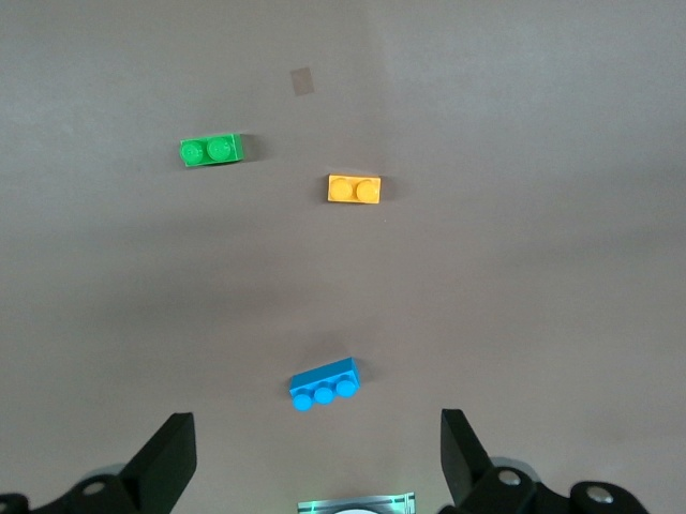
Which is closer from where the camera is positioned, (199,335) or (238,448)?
(199,335)

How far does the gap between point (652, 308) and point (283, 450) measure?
59.3 centimetres

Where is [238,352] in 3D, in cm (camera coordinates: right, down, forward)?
(-15.7, 13.3, 60.6)

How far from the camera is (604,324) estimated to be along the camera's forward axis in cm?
60.2

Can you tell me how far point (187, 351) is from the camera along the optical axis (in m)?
0.604

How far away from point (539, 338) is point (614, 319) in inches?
4.37

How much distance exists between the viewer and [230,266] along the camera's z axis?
56.7cm

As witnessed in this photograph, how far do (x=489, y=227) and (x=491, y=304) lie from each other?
113mm

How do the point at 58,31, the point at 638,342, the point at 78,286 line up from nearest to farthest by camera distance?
the point at 58,31
the point at 78,286
the point at 638,342

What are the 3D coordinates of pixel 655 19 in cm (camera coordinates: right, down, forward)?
(36.5, -28.6, 48.8)

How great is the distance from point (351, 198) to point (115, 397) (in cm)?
47.0

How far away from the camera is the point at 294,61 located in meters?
0.495

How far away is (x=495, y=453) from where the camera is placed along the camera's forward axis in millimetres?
666

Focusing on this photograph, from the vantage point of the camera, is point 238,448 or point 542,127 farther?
point 238,448

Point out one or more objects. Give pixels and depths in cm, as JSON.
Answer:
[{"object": "yellow block", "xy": [354, 189], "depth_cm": 50.4}]

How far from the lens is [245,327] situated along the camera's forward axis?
594 mm

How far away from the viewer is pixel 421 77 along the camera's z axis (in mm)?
502

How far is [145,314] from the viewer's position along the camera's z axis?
0.585 metres
